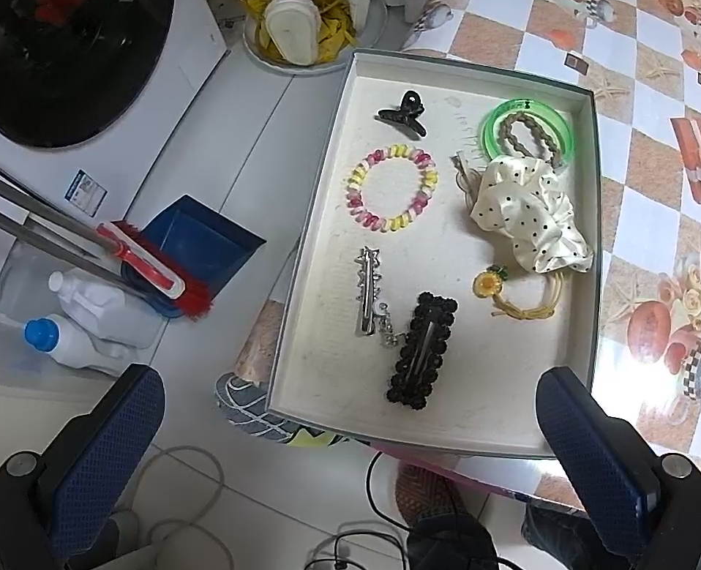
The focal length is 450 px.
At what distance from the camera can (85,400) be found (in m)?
0.642

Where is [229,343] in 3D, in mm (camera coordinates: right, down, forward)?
(-252, 125, 919)

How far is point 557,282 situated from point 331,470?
67.5cm

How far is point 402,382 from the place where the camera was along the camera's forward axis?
0.999 ft

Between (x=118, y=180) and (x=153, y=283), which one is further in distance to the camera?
(x=118, y=180)

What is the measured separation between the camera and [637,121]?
34.9 cm

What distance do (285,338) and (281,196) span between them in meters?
0.733

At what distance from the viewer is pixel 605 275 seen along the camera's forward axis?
0.320m

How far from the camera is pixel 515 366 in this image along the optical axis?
307 mm

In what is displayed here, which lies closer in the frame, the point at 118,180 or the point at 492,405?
the point at 492,405

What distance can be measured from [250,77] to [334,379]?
99.7 cm

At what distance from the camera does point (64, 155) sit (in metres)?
0.709

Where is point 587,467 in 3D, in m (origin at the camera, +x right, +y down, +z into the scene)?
(0.050, 0.040, 0.081)

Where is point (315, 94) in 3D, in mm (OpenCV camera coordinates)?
(-89, -472, 1048)

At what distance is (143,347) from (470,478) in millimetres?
802

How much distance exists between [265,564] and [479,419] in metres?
0.746

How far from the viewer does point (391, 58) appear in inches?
13.53

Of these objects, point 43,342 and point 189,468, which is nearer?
point 43,342

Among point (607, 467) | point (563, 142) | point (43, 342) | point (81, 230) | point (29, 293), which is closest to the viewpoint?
point (607, 467)

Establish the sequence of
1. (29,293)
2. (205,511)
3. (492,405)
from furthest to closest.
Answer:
(205,511) → (29,293) → (492,405)

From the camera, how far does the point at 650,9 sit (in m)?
0.382

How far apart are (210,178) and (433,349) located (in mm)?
850

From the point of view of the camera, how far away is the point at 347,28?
1.023 m
